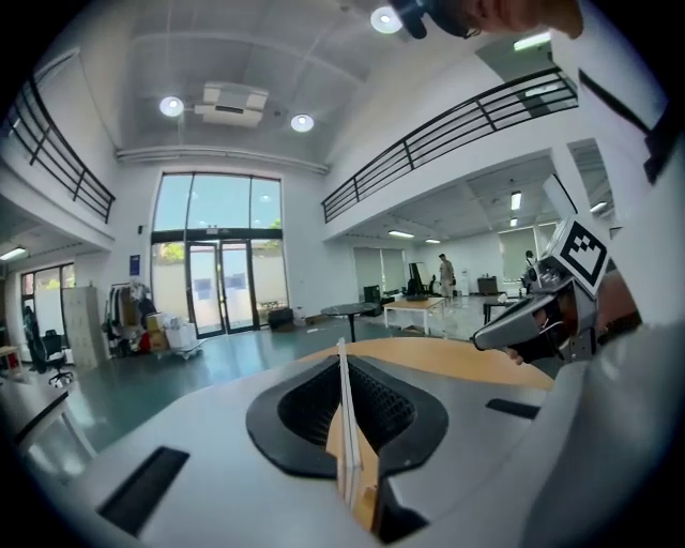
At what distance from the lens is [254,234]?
3762mm

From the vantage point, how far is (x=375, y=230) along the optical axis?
4.804 meters

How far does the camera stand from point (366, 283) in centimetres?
555.8

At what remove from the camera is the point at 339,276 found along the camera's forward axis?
4913 millimetres

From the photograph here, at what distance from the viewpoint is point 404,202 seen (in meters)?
2.506

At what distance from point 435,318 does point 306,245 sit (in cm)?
388.2

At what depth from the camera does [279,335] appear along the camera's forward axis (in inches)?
127.97

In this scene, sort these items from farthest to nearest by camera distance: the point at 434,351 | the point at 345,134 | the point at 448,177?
the point at 345,134 > the point at 448,177 > the point at 434,351

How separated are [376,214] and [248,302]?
3.521 m

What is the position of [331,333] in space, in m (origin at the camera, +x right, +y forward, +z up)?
(-0.197, 3.267, -1.098)

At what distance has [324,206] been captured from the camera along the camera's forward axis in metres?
4.615

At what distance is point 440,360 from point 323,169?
17.805ft

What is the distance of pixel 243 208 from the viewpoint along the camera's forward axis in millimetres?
3614

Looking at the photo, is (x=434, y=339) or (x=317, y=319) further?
(x=317, y=319)

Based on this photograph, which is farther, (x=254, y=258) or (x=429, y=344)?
(x=254, y=258)

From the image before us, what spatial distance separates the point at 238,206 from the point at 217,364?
11.940 ft

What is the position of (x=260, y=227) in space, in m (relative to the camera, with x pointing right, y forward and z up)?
(-2.088, 3.865, 1.390)

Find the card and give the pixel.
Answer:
[347,423]
